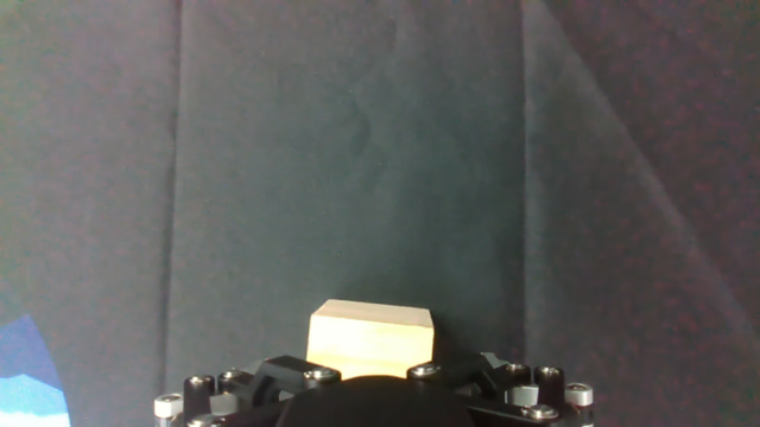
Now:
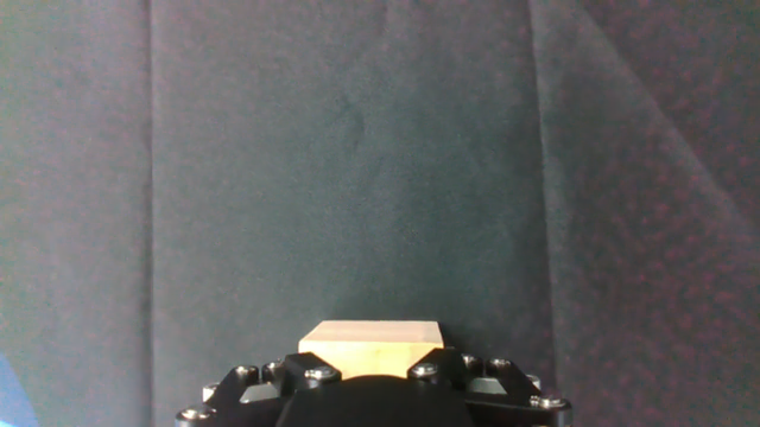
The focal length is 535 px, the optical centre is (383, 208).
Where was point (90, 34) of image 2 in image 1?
[125, 29]
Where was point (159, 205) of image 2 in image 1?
[181, 189]
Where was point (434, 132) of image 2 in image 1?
[432, 141]
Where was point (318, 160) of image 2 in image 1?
[328, 159]
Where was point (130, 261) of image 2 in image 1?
[151, 238]
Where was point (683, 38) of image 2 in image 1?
[655, 75]
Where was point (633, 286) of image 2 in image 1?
[595, 288]
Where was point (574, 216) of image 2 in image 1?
[549, 224]
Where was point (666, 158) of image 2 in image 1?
[632, 179]
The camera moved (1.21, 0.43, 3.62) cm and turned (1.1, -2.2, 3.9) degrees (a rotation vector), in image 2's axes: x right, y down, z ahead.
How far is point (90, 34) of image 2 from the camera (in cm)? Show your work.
Same point in image 1: (125, 29)
Lens distortion: small
With the camera's turn undone = (125, 29) rotated by (-1.1, 2.2, -3.9) degrees = (140, 60)
Parallax in x = 140 - 90 = 50 px
Pixels from centre = 140 - 383 = -243 px
Depth = (focal length * move right - pixels from centre * move ahead) / parallax = (535 * 1.21 - (-243) * 3.62) / 50 = (647.35 - (-879.66)) / 50 = 1527.01 / 50 = 30.5 cm
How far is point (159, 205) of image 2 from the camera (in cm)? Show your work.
Same point in image 1: (181, 189)
Lens distortion: small
With the camera's turn undone = (181, 189) rotated by (-1.1, 2.2, -3.9) degrees = (204, 212)
Parallax in x = 204 - 159 = 45 px
Pixels from centre = 204 - 383 = -179 px
Depth = (focal length * move right - pixels from centre * move ahead) / parallax = (535 * 1.21 - (-179) * 3.62) / 45 = (647.35 - (-647.98)) / 45 = 1295.33 / 45 = 28.8 cm
